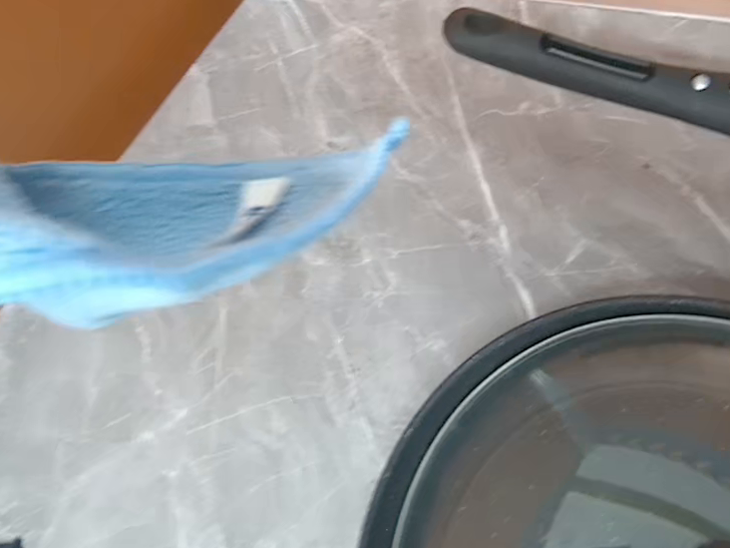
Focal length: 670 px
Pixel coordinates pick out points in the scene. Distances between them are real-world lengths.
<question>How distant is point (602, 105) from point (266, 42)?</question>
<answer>About 335 mm apart.</answer>
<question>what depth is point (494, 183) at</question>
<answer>Somewhere near 471 mm.</answer>
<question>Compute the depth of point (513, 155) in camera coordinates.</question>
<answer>About 476 mm.</answer>
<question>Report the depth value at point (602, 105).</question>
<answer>It's roughly 468 mm from the lens.</answer>
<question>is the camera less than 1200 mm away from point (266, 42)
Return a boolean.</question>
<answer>true</answer>
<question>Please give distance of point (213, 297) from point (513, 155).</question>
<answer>They're about 242 mm apart.</answer>
